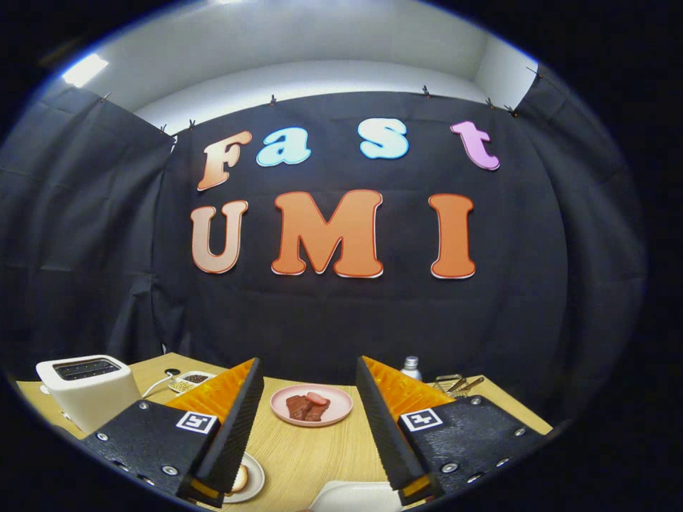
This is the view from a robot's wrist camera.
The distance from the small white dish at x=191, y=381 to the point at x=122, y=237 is 88.6 centimetres.
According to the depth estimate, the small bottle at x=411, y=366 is 40.4 centimetres from the camera.
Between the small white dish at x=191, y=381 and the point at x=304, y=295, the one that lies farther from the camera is the point at x=304, y=295.
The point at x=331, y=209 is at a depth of 78.5 centimetres.
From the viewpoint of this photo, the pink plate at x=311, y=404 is 43.5 centimetres away.
